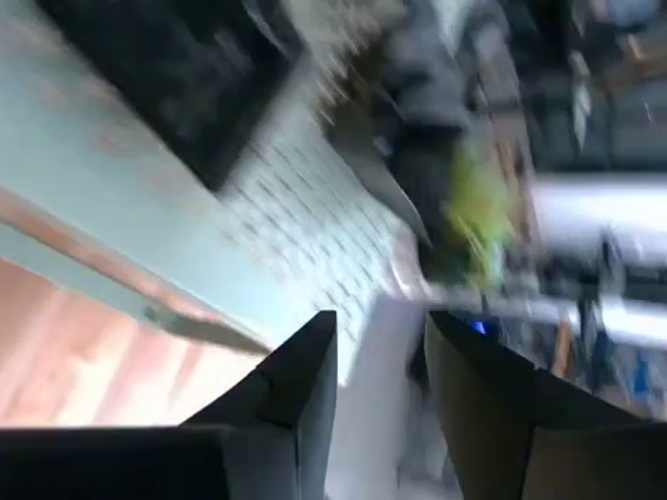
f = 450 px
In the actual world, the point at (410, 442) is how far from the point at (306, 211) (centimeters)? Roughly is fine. Straight line: 304 centimeters.
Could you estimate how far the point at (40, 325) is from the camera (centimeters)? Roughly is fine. It's about 23 centimeters away.
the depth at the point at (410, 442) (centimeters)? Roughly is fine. It's roughly 290 centimeters from the lens.
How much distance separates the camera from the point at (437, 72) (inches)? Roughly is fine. It's roughly 9 inches from the lens.
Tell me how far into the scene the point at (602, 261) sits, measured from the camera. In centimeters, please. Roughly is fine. It's roughly 331 centimeters from the lens.
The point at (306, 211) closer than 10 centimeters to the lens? Nope
